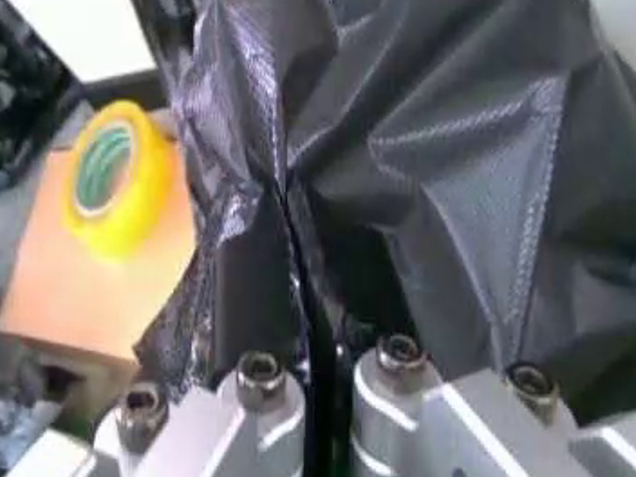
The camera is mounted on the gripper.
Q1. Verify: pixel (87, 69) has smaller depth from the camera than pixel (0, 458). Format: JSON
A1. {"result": false}

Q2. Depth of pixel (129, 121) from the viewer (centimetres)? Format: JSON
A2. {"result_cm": 58.6}

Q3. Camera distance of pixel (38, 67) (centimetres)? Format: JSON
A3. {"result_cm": 81.0}

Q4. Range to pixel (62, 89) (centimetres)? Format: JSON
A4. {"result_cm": 79.1}

